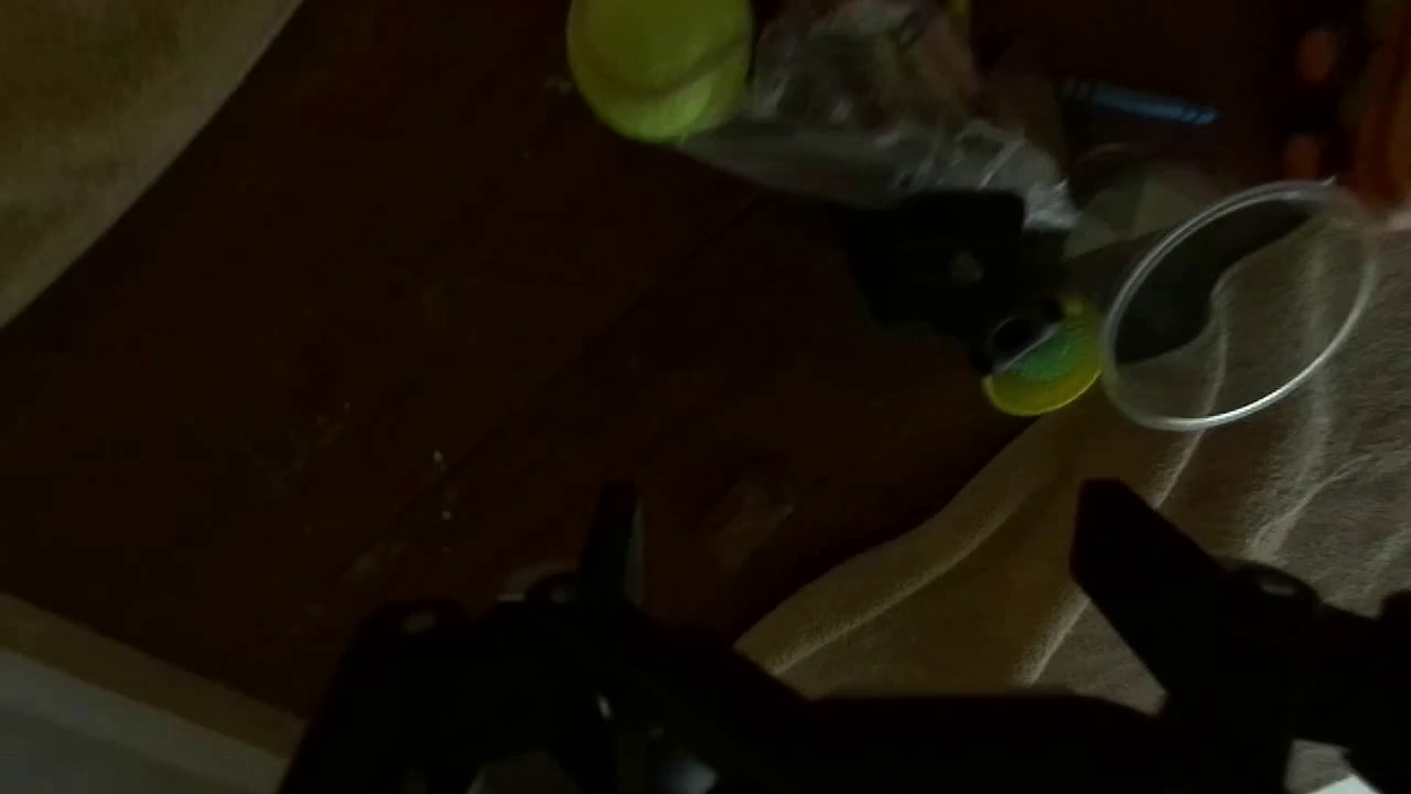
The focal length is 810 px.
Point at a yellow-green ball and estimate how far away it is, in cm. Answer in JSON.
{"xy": [661, 66], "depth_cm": 26.1}
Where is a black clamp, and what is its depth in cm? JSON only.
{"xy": [938, 258], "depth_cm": 29.5}
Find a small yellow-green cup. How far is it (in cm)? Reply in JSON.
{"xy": [1042, 382], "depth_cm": 38.2}
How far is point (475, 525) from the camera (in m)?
0.442
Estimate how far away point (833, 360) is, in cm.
40.6
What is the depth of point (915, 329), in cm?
39.9
